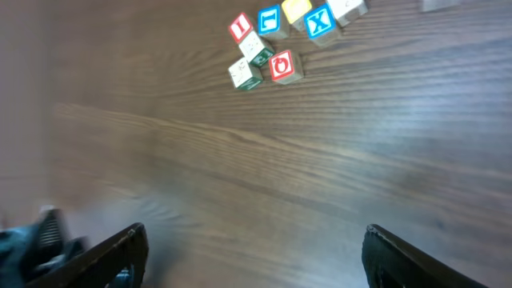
Q1. What planar nudge makes the fingers point straight at the pale whitish block @ 346,14, in inches? Round it. Answer in a sentence.
A1. Jog 4 inches right and 3 inches up.

Q2. In gripper-forward terms, how far away is the pale whitish block @ 346,14 from the tips, in inches? Round it. Tell me briefly.
A2. Something like 9 inches.

